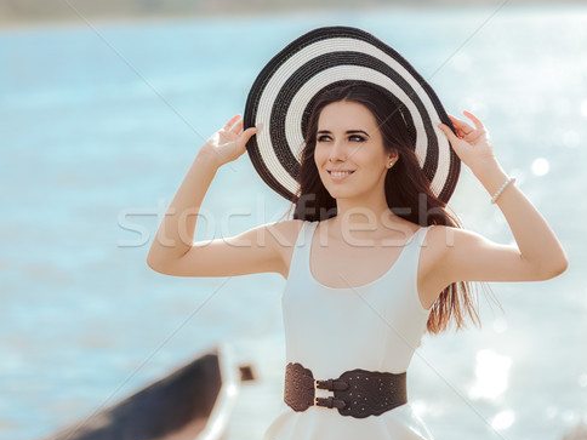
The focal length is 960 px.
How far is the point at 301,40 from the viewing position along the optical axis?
3.30 m

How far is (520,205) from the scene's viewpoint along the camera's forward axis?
9.61 ft

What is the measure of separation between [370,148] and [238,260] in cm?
59

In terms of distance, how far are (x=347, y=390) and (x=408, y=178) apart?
0.78 metres

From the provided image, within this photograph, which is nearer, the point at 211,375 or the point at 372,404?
the point at 372,404

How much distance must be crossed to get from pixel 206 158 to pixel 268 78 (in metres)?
0.37

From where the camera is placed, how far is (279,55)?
131 inches

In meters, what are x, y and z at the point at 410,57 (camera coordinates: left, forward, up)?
(-5.32, 43.78, 7.39)

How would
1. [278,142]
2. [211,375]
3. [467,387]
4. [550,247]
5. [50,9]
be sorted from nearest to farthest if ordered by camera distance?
[550,247] < [278,142] < [211,375] < [467,387] < [50,9]

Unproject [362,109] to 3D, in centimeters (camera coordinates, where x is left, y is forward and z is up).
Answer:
(-23, 323, 37)

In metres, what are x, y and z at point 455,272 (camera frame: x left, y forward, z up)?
(-0.52, 3.12, -0.17)

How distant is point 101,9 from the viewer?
7946 cm

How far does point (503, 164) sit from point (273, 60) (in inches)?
903

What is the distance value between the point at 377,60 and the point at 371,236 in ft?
1.96

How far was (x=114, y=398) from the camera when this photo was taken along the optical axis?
17.0 m

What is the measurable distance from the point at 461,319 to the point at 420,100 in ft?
2.55

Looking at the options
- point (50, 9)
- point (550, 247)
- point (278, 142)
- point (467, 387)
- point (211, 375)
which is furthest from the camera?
point (50, 9)

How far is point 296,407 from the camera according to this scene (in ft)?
10.2

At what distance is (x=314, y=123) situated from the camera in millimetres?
3365

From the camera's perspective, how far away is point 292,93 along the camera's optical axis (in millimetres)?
3390

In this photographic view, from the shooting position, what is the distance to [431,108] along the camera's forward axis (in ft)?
10.6

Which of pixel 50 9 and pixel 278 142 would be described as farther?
pixel 50 9

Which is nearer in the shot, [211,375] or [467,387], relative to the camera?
[211,375]
